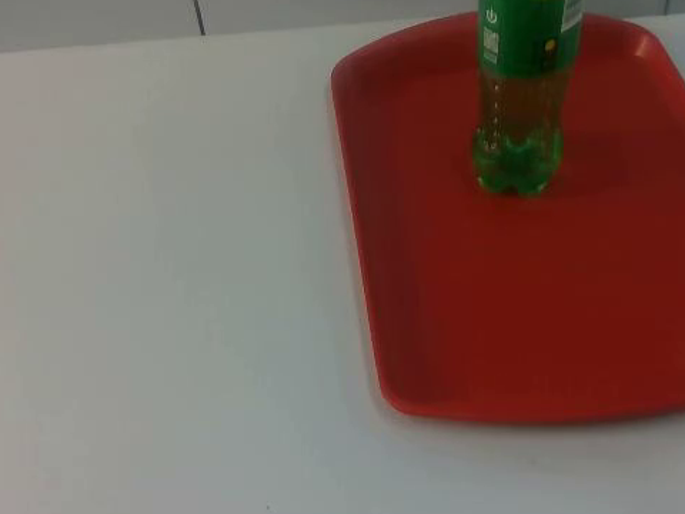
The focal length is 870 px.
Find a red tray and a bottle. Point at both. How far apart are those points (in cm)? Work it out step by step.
Red tray: at (640, 290), depth ≈ 52.8 cm
Bottle: at (528, 23), depth ≈ 48.4 cm
Offset in the image plane ≈ 16.2 cm
Depth offset = 52.8 - 48.4 = 4.4 cm
Straight-line distance = sqrt(offset in the image plane^2 + depth offset^2) = sqrt(16.2^2 + 4.4^2) = 16.8 cm
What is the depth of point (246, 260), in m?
0.559
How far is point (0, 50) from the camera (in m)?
0.722
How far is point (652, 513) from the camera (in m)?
0.436
